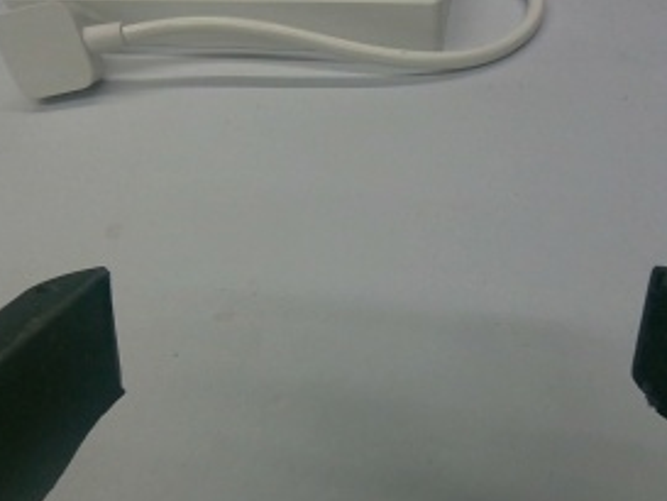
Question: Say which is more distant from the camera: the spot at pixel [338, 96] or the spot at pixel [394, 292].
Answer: the spot at pixel [338, 96]

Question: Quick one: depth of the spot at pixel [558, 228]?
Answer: 17.2cm

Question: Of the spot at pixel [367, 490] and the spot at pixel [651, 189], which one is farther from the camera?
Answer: the spot at pixel [651, 189]

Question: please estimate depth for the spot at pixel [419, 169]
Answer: 19.2cm

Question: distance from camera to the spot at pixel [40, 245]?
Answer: 18.7cm

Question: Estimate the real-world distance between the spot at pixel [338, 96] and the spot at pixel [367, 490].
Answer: 15.4cm

